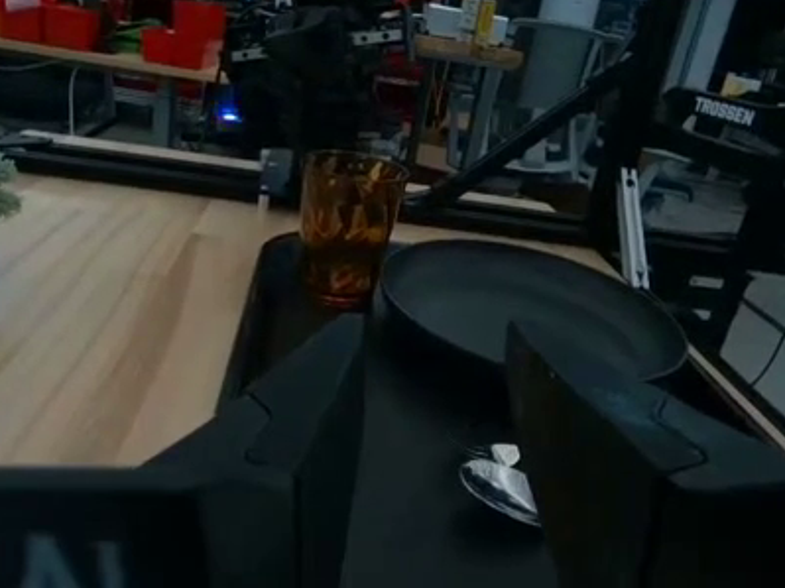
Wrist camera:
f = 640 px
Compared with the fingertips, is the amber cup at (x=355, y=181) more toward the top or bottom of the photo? top
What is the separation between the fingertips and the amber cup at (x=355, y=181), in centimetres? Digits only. 38.7
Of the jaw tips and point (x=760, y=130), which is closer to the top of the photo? point (x=760, y=130)
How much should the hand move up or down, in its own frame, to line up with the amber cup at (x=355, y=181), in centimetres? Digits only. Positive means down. 7.0
